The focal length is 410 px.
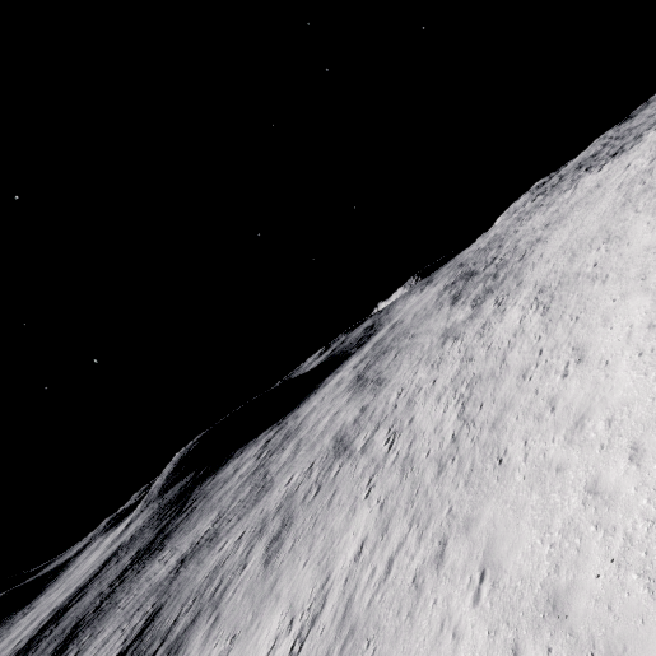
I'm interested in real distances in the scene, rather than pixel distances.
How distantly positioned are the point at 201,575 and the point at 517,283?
1283 inches

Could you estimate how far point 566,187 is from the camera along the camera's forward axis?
160 ft

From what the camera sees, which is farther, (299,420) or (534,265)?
(299,420)

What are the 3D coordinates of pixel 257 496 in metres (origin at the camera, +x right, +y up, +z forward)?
(-6.59, -16.17, 38.74)

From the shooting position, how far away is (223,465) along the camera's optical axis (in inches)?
2867

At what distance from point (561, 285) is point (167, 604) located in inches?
1473

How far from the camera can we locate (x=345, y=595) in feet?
46.9

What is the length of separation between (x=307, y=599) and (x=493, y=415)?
36.1 ft

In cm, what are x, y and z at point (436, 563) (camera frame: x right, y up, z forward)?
(300, -652, 1083)

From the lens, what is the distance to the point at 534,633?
21.7 feet

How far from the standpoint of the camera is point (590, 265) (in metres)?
16.6

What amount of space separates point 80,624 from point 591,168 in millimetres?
78802

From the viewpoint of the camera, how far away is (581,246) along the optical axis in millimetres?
19777

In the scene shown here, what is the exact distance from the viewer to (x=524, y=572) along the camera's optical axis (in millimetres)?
7787

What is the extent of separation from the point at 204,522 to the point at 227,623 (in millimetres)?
26589

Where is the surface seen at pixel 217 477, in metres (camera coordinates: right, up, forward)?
(-18.02, -24.70, 67.16)

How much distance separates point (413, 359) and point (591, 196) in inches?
686

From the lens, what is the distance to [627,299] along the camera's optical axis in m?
11.6

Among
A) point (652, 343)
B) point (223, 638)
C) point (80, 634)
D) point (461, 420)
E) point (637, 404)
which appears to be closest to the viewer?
point (637, 404)

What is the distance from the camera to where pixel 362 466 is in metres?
23.0

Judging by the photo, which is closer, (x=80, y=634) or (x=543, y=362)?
(x=543, y=362)

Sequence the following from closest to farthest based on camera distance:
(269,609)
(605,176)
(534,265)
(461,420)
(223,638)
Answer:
1. (461,420)
2. (269,609)
3. (223,638)
4. (534,265)
5. (605,176)

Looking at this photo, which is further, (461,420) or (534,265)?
(534,265)
